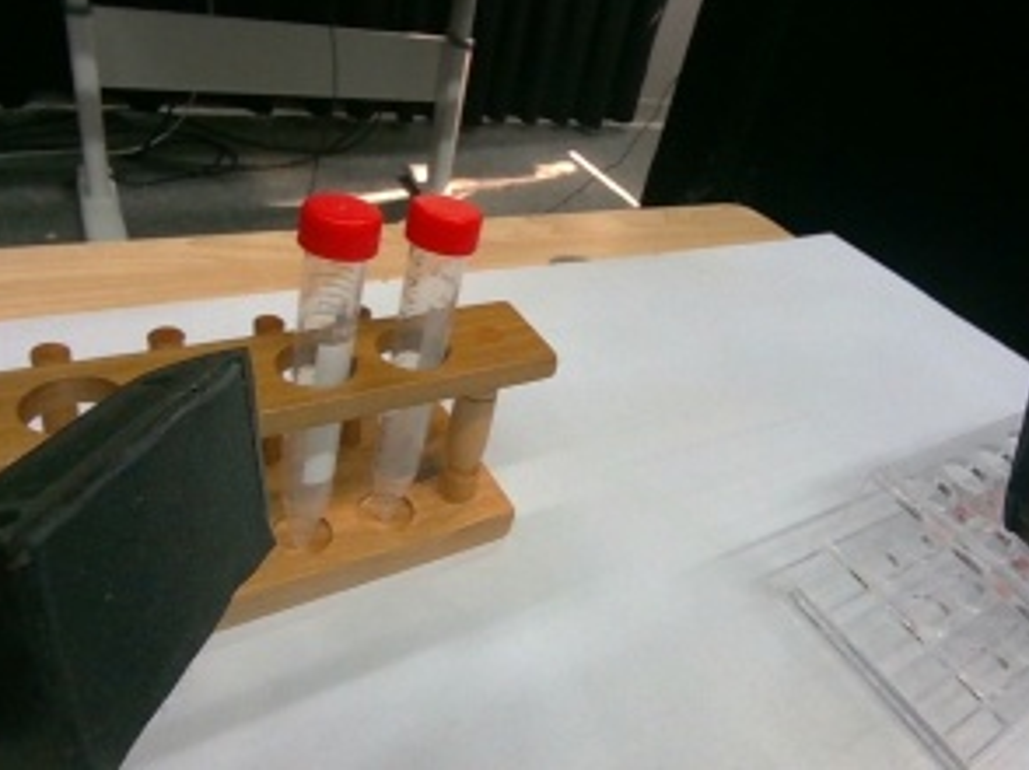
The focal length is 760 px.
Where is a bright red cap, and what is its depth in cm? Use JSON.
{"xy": [337, 236], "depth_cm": 19.2}
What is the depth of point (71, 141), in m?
1.708
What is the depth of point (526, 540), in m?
0.293
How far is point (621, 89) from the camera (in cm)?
256.7
